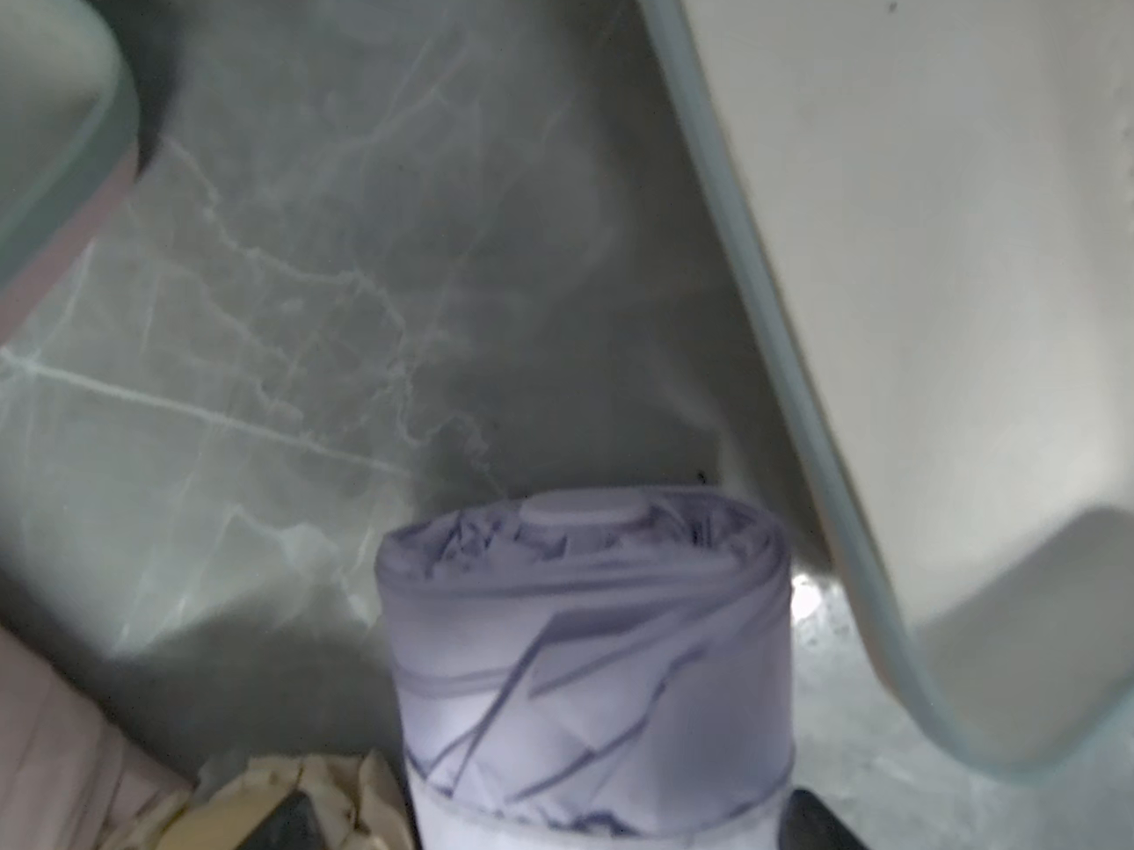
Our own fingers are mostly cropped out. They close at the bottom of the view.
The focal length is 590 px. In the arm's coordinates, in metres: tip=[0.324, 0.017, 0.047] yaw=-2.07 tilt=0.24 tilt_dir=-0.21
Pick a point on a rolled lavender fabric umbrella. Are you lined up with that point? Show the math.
Rolled lavender fabric umbrella: pixel (582, 670)
Spot straight below the gripper: (535, 824)
Error right in the image ≈ 0.006 m
Error up in the image ≈ 0.026 m
Image right, in the arm's axes = (cos(yaw), sin(yaw)) = (cos(-2.07), sin(-2.07)) = (-0.479, -0.878)
Image up, in the arm's axes = (-sin(yaw), cos(yaw)) = (0.878, -0.479)
Move = error right × image right + error up × image up = 0.006 × (-0.479, -0.878) + 0.026 × (0.878, -0.479) = (0.020, -0.018) m
New position = tip + move = (0.324, 0.017) + (0.020, -0.018) = (0.344, -0.001) m
Length of the move = √(0.020² + (-0.018)²) = 0.027 m
Lined up (within 0.02 m)? 0.027 ≥ 0.02, so no
